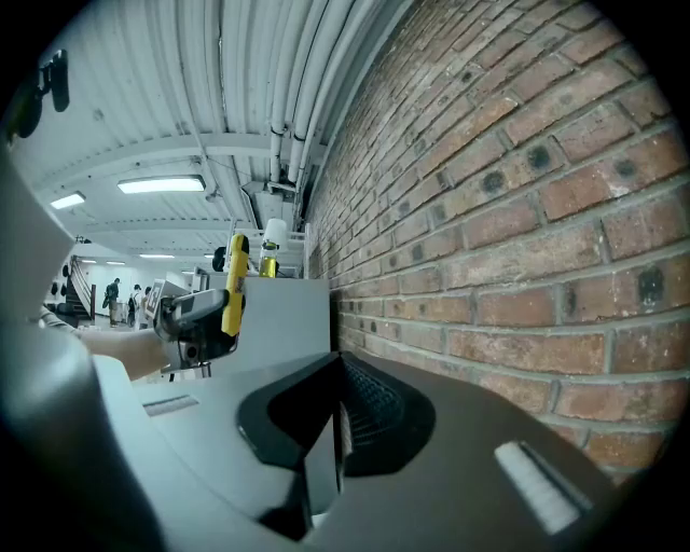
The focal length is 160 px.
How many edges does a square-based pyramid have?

Eight edges

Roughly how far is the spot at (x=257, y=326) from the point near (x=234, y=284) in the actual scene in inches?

17.3

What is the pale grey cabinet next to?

A brick wall

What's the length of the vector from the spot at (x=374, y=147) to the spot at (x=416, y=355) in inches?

25.8

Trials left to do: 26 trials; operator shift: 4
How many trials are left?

There are 26 trials left to do.

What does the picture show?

A fisheye view past a gripper's black fingers shows a brick wall, a robotic hand by a yellow object, and a large room with people in the background.

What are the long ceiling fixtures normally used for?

Lighting the room

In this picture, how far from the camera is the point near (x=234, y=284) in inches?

7.9

